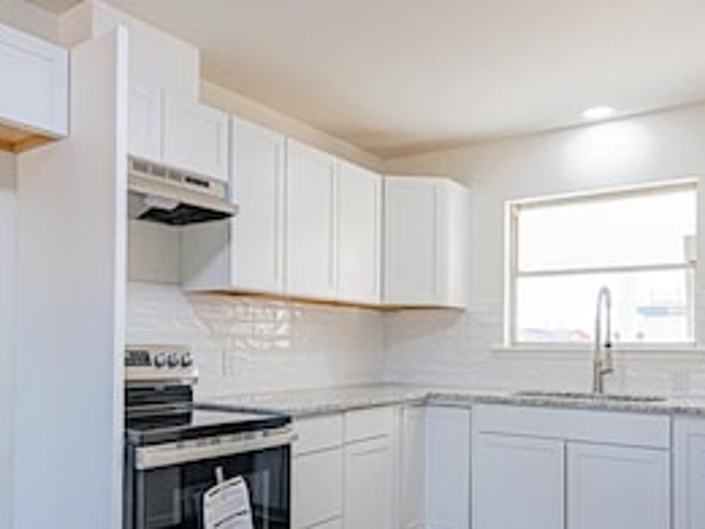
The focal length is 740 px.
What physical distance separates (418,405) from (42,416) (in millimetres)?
2066

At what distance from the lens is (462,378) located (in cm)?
450

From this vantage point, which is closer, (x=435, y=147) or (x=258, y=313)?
(x=258, y=313)

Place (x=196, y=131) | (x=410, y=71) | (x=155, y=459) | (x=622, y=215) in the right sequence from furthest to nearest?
(x=622, y=215) > (x=410, y=71) > (x=196, y=131) > (x=155, y=459)

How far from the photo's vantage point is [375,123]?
14.2 ft

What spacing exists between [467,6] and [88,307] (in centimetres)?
177

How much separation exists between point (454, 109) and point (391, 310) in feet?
4.42

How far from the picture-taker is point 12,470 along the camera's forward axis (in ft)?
8.10

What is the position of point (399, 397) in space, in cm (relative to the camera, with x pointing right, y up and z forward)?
(22, -68, 371)

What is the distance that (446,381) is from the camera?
4.55 metres

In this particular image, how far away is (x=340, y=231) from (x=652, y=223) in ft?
5.47

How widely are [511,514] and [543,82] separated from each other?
2.07m

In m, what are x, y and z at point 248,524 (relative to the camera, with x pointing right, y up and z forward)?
(-0.38, -0.94, 2.57)

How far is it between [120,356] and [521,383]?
2691mm

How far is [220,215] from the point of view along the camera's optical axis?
3.13m

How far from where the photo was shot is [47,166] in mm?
2497

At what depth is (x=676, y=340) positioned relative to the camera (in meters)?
3.98

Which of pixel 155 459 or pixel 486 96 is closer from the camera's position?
pixel 155 459

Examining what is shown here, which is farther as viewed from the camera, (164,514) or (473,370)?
(473,370)

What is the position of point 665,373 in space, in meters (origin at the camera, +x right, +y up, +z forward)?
(1.58, -0.58, 3.93)

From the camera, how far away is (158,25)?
9.80 ft

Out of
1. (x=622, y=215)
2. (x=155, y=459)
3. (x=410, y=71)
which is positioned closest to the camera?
(x=155, y=459)

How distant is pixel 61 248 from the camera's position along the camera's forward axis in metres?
2.42
